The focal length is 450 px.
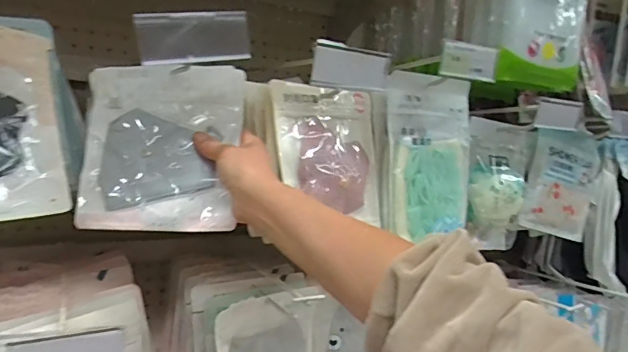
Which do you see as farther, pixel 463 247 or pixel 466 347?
pixel 463 247

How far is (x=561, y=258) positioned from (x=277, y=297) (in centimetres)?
64.7

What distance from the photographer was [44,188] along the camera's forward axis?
45.4 centimetres

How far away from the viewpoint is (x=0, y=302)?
53.0 cm

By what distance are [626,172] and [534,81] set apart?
0.39m

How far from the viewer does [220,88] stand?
0.53 meters

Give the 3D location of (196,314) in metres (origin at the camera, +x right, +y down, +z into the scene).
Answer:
(-0.159, 0.187, 0.607)

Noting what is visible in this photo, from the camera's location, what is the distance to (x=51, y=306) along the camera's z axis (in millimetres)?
536

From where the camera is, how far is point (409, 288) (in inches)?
11.72

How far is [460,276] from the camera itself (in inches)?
11.64

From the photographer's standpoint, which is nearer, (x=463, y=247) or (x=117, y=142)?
(x=463, y=247)

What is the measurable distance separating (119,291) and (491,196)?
56.6 cm

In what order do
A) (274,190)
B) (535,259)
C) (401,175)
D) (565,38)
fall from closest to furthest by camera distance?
(274,190)
(401,175)
(565,38)
(535,259)

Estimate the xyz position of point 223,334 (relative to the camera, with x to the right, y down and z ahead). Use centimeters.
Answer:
(-11.2, 19.6, 55.5)

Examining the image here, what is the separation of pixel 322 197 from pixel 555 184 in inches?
19.80

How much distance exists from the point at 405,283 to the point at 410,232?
0.32m

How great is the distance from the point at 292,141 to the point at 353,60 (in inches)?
4.42

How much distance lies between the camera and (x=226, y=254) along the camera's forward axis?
2.444 ft

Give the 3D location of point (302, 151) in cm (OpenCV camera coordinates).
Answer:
(-1.4, -2.9, 52.5)

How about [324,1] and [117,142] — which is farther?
[324,1]

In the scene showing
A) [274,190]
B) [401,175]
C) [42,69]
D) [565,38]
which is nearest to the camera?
[274,190]

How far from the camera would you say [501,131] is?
2.462ft

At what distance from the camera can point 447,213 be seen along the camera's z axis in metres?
0.64
